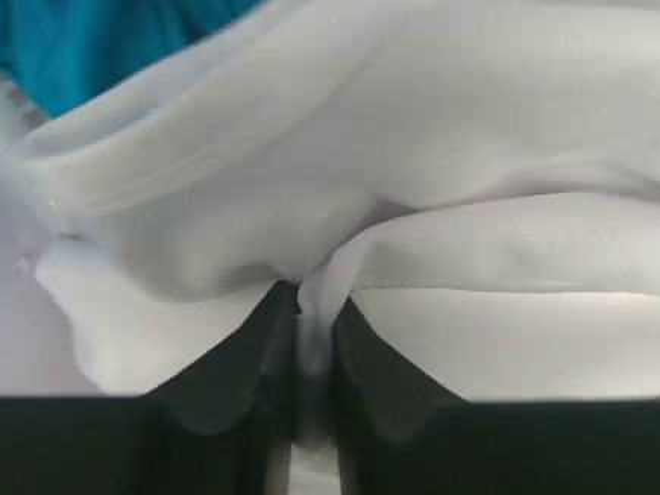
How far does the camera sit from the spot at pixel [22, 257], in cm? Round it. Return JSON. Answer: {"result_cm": 24}
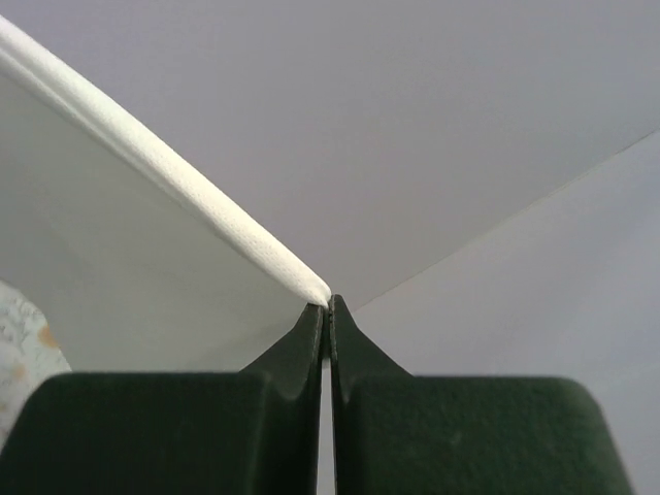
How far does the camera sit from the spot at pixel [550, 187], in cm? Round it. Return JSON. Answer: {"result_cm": 51}
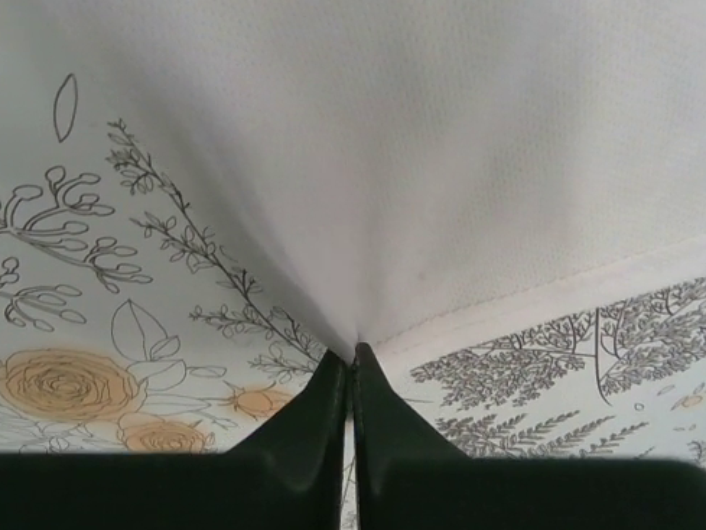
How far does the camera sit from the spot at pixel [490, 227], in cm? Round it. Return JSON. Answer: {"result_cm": 13}
